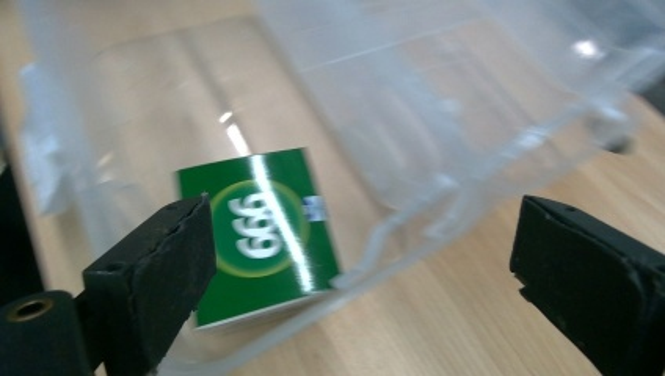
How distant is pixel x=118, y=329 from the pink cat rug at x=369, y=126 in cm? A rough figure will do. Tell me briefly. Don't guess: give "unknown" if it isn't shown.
unknown

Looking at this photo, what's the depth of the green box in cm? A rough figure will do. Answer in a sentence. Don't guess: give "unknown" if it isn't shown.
The camera's distance to the green box comes out to 22 cm.

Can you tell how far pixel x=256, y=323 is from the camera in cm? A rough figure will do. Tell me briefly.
The z-distance from the camera to pixel x=256, y=323 is 23 cm.

